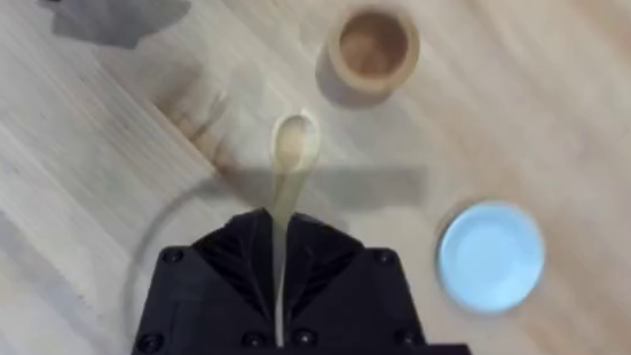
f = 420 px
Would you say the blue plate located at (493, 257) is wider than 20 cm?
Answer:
No.
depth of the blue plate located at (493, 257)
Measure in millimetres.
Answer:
321 mm.
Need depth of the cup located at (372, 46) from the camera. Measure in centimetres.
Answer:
29.2 cm.
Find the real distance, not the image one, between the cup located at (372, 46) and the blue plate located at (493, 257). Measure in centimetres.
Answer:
18.4 cm.
